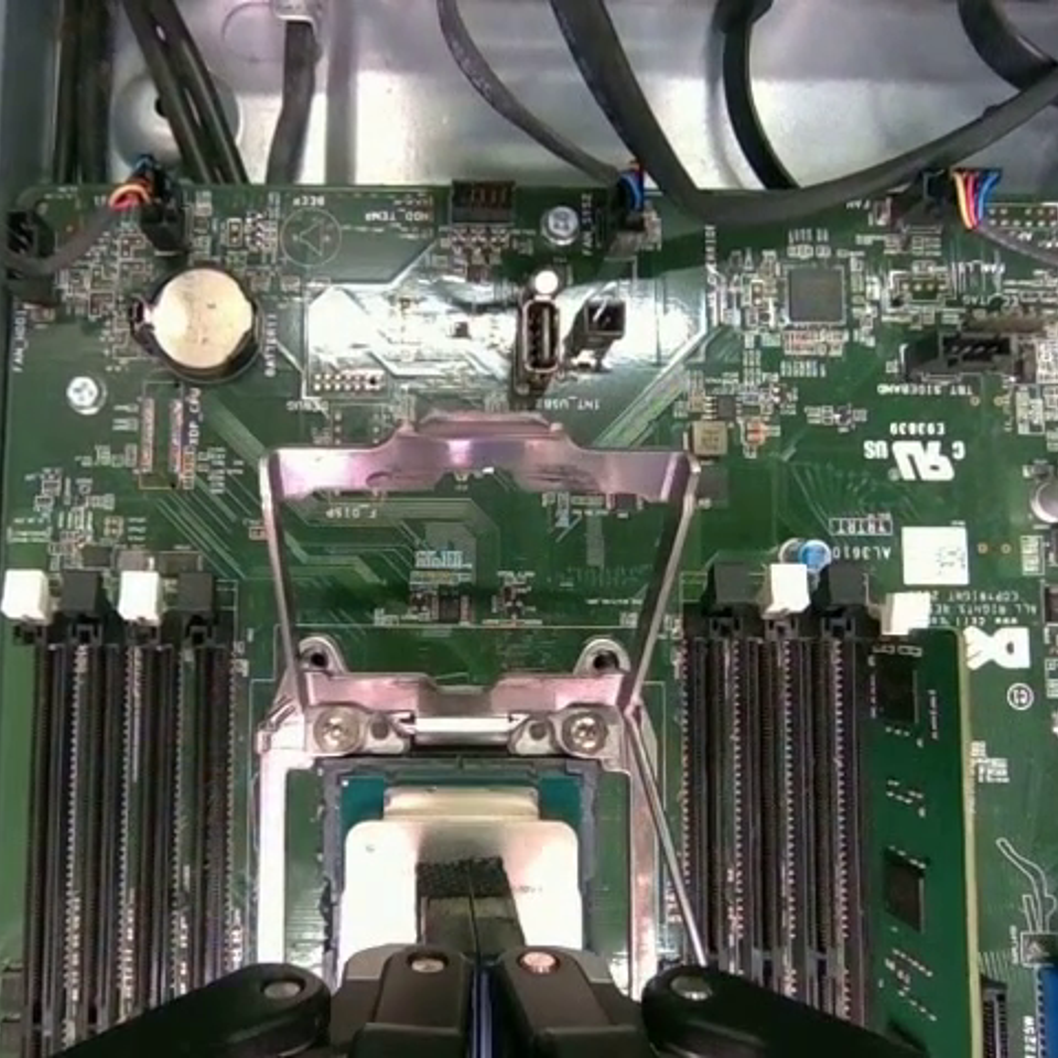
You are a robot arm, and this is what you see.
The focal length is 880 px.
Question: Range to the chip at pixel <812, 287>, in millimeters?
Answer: The camera is 176mm from the chip at pixel <812, 287>.

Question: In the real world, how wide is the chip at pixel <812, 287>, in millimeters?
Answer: It measures about 11mm.

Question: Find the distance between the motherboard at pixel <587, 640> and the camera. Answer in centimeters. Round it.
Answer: Roughly 17cm.

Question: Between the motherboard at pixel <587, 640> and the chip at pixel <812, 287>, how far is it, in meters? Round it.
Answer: They're about 0.09m apart.

